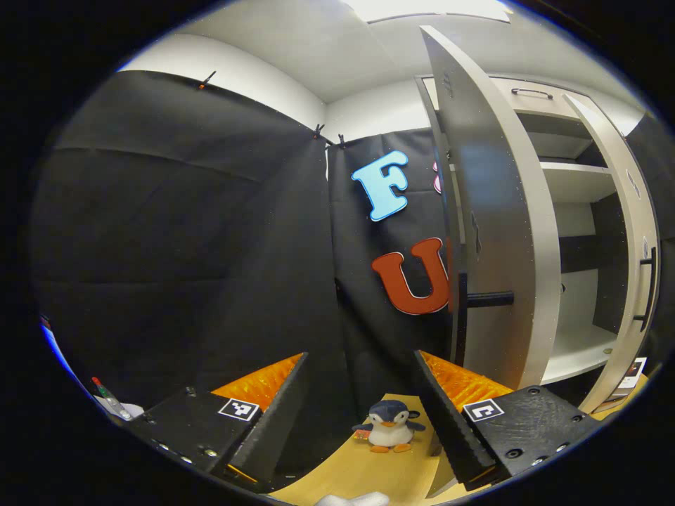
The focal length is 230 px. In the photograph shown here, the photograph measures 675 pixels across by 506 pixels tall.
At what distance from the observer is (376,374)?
982mm

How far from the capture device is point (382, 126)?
120.5cm

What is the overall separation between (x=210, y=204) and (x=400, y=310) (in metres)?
0.866

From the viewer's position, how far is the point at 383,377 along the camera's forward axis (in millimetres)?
969

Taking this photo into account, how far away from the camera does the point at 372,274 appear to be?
39.43 inches

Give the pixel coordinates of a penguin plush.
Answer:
[388,425]

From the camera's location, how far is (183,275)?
0.505 meters

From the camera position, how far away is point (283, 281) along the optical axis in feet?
2.616

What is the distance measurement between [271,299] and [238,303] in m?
0.133

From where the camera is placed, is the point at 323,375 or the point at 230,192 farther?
the point at 323,375

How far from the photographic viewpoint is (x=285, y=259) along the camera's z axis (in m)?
0.816

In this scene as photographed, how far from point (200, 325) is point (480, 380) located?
66.8cm

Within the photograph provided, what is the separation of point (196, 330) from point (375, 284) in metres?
0.751

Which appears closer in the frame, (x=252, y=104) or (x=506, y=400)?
(x=506, y=400)

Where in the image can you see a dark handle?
(489, 299)

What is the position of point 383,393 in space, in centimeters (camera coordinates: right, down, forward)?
(21.2, 84.5, 96.7)

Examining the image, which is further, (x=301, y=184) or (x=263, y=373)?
(x=301, y=184)

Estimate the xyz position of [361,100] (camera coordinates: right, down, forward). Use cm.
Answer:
(12.2, -126.1, 128.9)

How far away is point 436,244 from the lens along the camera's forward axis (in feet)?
2.947
